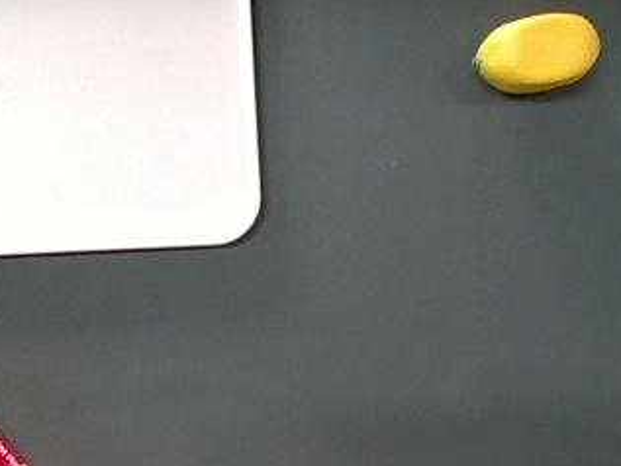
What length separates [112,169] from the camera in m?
0.58

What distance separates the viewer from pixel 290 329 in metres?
0.58

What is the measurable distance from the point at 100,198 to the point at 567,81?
0.35 m

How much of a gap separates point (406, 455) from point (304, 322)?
0.428 ft

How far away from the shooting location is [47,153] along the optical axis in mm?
581

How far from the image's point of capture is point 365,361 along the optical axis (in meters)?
0.58

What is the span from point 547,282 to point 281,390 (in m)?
0.22

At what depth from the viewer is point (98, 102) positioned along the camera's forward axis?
22.83 inches

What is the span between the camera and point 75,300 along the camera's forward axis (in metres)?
0.58

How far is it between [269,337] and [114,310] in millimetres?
121

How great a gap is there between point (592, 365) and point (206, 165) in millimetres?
332

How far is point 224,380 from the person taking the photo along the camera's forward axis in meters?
0.58

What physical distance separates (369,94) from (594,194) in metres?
0.18

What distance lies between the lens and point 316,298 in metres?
0.58

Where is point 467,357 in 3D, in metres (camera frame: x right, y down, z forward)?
(0.120, 0.095, 0.575)

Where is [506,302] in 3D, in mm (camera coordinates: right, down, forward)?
(149, 53, 576)

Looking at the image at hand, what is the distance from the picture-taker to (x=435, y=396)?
57.9 cm

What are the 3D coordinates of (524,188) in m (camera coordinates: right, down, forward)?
(0.160, -0.032, 0.575)
